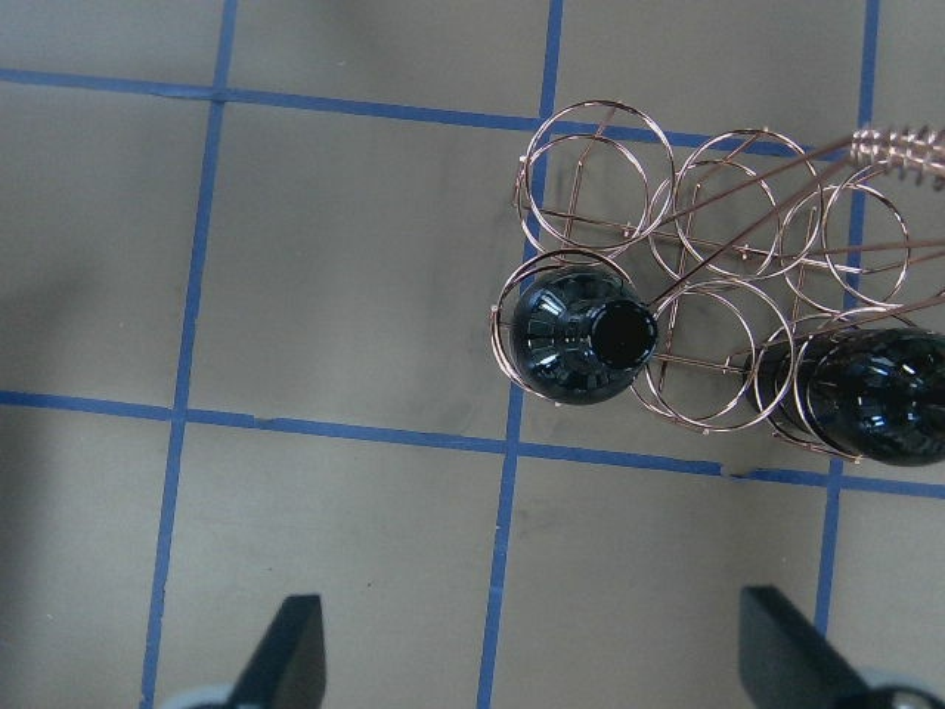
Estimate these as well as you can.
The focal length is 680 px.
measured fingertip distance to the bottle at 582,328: 122 mm
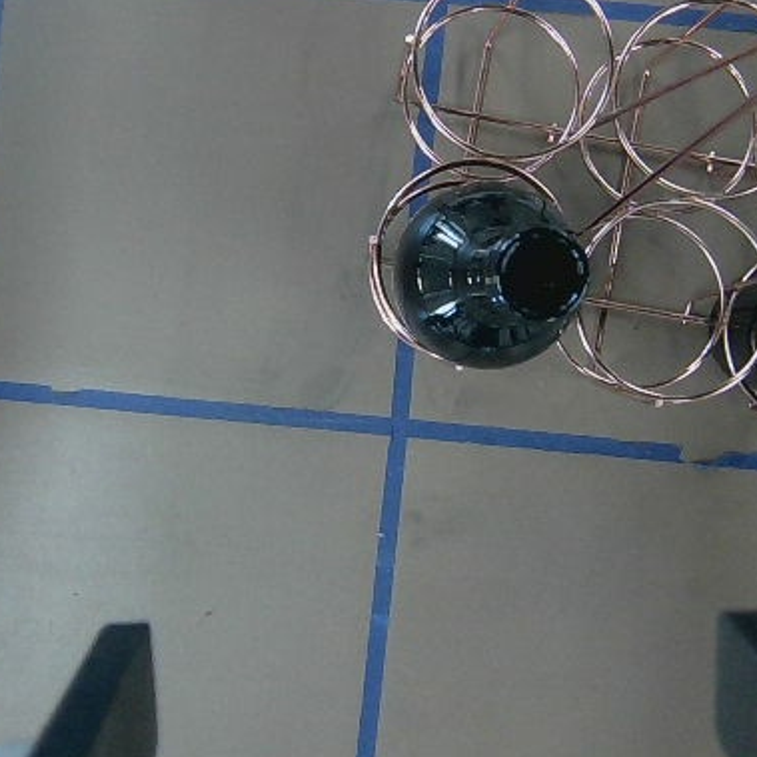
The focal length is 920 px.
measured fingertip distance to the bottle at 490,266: 121 mm
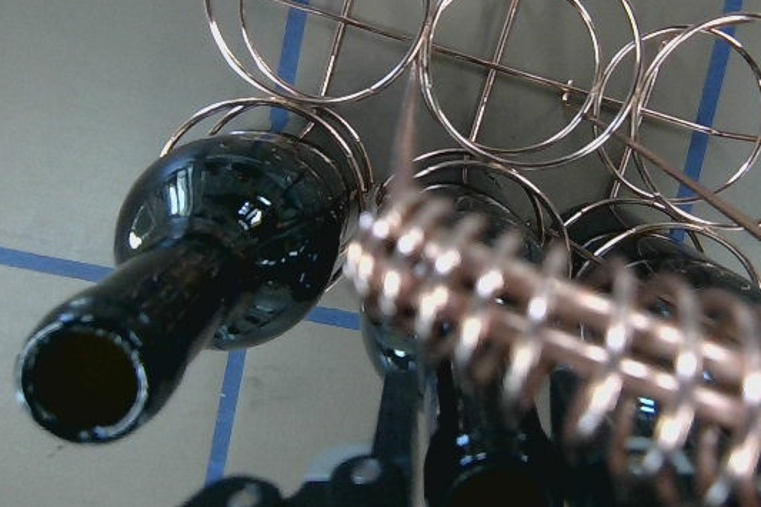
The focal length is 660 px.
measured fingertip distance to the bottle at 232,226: 88 mm
